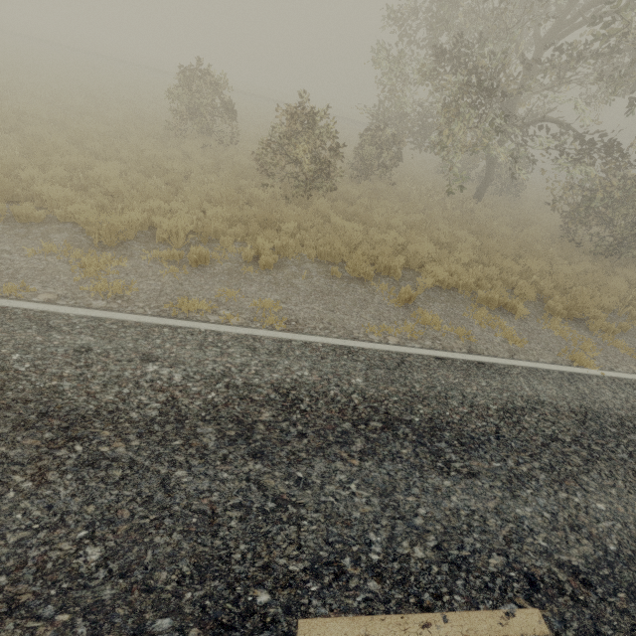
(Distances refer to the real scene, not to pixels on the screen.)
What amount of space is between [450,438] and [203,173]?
11535mm

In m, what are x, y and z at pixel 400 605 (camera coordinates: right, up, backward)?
(0.71, -2.46, -2.71)

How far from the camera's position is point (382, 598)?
107 inches

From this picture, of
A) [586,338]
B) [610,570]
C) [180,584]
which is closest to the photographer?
[180,584]

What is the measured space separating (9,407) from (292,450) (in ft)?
9.94

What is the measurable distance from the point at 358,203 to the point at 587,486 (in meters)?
10.4

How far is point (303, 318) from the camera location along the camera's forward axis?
6.09m

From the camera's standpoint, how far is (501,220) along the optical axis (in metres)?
15.2

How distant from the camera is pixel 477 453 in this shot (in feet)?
13.6

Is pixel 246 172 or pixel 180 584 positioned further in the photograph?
pixel 246 172

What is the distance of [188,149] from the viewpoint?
495 inches

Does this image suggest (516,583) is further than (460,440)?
No

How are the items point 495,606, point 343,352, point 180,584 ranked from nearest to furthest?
1. point 180,584
2. point 495,606
3. point 343,352

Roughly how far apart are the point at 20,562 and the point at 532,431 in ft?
19.3

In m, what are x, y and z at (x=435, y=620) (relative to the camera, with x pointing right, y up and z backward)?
(0.99, -2.56, -2.69)

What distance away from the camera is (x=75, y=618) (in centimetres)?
226

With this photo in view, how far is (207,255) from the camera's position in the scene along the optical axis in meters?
6.68

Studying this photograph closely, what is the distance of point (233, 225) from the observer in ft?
29.4

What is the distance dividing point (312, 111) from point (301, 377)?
8.98 metres

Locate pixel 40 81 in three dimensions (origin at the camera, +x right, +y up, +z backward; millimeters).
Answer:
(-15040, 12780, -17219)

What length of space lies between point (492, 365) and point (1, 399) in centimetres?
709

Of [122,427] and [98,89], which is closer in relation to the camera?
[122,427]
